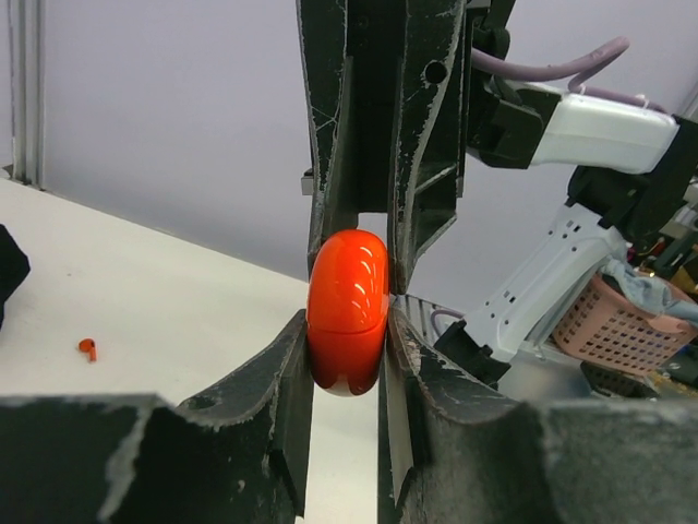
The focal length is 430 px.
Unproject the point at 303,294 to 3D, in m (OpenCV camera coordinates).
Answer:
(-0.090, 0.057, 0.740)

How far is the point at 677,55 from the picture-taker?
0.630 meters

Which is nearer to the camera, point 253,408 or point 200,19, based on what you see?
point 253,408

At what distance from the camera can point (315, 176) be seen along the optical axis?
0.495ft

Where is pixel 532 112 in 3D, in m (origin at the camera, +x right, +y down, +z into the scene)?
(0.117, -0.098, 0.279)

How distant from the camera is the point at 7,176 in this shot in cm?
74.0

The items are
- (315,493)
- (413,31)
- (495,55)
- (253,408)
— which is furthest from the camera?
(315,493)

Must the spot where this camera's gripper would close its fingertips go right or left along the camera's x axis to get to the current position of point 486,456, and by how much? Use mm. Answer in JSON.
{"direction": "right", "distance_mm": 16}

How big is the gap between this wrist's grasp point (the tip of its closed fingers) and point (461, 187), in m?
0.093

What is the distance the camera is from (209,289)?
0.658 metres

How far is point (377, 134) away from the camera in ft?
0.616

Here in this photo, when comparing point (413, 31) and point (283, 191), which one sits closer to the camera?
point (413, 31)

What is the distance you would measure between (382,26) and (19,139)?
0.831 metres

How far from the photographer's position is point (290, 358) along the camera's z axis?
0.098 m

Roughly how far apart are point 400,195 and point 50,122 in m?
0.846

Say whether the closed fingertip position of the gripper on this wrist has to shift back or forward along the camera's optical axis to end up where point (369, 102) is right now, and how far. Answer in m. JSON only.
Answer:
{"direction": "forward", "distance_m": 0.034}

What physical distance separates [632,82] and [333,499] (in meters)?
0.723

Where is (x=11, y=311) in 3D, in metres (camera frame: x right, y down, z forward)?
(-0.404, 0.059, 0.493)

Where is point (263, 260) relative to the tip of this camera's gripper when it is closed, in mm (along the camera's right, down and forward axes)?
(-180, -21, 694)

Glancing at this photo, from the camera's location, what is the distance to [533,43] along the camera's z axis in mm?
631

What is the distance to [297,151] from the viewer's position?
2.436 ft

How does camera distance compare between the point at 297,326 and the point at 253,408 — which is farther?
the point at 297,326

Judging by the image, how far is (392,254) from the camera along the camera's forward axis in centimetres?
13.1

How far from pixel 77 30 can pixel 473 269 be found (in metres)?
0.793

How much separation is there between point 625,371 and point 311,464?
74.6 centimetres

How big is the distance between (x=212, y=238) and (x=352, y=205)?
0.707 meters

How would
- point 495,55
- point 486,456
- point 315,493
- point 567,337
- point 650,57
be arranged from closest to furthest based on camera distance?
point 486,456, point 495,55, point 315,493, point 650,57, point 567,337
